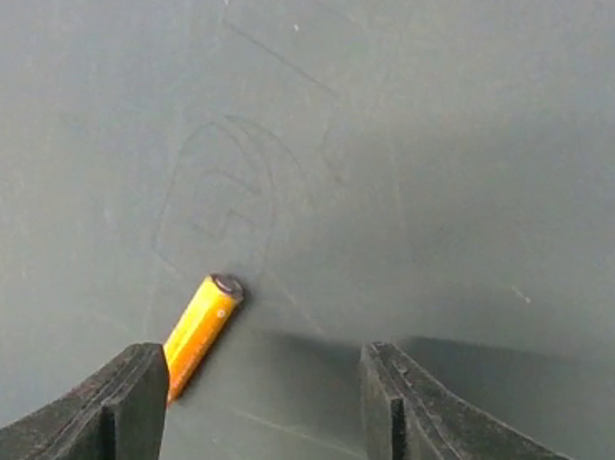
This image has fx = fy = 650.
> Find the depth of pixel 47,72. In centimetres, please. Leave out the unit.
19.7
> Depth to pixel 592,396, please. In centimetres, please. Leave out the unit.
13.8
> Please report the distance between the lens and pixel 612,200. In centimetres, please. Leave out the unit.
13.5
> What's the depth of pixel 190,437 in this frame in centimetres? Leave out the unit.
18.3
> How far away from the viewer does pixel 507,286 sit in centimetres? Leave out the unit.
14.4
